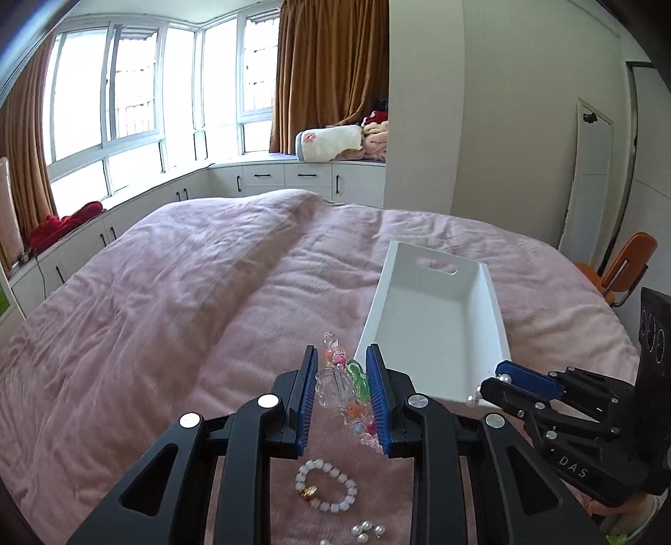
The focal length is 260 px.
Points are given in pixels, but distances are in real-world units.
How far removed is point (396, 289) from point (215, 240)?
0.444 metres

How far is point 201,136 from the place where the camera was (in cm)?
216.6

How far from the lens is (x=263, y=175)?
67.70 inches

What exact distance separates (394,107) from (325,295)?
1.116 meters

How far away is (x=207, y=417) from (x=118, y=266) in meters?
0.640

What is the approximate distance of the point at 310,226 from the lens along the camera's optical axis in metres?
0.691

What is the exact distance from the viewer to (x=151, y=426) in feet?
0.732

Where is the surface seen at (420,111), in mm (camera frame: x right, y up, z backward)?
(402, 878, -1003)

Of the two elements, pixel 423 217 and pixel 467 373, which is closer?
pixel 467 373

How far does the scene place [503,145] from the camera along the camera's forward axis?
3.311 ft

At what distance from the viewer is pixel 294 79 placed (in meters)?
1.554

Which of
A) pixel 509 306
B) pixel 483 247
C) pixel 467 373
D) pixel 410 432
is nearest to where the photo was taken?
pixel 410 432

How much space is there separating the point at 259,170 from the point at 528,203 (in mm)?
1824

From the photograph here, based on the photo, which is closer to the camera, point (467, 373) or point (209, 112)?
point (467, 373)

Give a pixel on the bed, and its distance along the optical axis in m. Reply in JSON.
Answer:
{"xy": [168, 294], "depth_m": 0.399}

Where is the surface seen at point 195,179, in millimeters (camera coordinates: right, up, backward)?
(-1124, 864, -1663)

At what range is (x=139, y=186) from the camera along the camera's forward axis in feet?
4.589

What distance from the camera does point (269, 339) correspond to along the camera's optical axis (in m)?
0.357
